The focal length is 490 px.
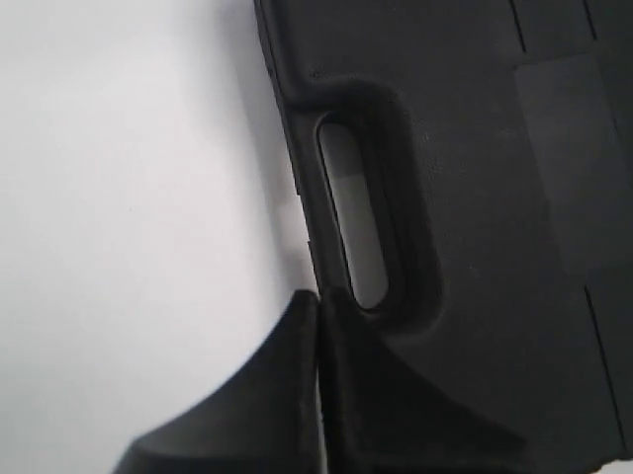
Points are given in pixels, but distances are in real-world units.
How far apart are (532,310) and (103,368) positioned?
199mm

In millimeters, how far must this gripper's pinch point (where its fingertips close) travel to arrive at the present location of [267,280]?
132

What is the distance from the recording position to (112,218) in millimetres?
240

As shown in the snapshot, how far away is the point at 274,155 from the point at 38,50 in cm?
12.6

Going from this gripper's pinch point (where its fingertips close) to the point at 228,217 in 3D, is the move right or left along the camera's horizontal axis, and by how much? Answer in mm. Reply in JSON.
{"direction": "left", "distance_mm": 46}

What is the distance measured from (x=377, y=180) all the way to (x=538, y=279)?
0.273 ft

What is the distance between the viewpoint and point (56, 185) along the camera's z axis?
0.238 m

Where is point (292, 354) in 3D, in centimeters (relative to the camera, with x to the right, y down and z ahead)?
(-0.4, 2.4, 8.4)

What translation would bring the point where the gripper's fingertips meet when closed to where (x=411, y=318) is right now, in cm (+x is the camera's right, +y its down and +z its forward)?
(4.0, 1.3, 9.1)

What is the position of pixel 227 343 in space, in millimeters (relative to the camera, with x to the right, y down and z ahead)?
(-43, 64, 244)

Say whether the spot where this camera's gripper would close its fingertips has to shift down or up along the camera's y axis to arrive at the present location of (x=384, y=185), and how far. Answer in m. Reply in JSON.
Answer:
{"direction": "up", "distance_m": 0.046}

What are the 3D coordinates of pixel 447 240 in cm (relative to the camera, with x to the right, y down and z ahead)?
(5.7, 1.1, 20.8)

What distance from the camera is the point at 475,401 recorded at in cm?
20.5

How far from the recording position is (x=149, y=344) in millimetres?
238

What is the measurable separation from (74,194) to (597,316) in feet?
0.813

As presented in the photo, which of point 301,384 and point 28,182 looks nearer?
point 301,384

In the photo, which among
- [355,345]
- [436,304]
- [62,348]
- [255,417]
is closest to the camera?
[255,417]

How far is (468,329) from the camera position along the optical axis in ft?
0.677

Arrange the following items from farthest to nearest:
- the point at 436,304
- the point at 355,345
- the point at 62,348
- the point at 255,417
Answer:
the point at 62,348, the point at 436,304, the point at 355,345, the point at 255,417

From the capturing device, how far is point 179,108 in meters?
0.250

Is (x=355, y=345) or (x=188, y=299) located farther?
(x=188, y=299)

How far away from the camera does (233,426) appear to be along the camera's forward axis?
0.060 metres

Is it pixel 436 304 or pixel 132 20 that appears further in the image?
pixel 132 20

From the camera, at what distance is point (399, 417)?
6.4cm

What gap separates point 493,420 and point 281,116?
166 mm

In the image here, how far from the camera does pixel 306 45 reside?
204mm

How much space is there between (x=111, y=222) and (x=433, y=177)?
0.155m
